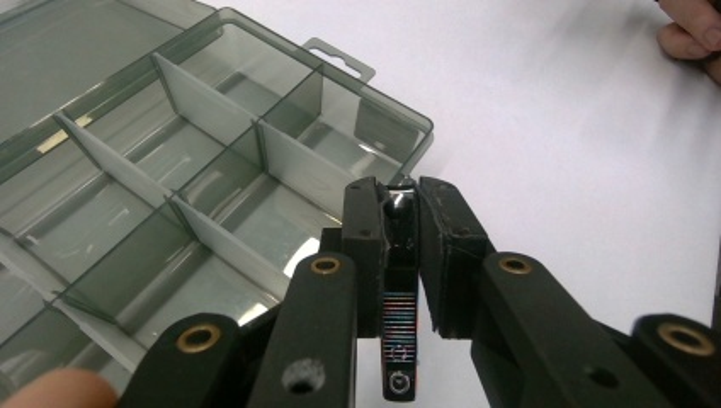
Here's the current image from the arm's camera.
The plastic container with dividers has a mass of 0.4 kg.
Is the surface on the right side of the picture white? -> Yes
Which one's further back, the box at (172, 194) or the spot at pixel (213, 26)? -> spot at pixel (213, 26)
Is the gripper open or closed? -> Closed on a small object
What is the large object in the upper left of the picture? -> It is a clear plastic organizer box with divided compartments.
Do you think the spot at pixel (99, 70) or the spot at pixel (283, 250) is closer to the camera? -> spot at pixel (283, 250)
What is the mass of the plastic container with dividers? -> 0.4 kg
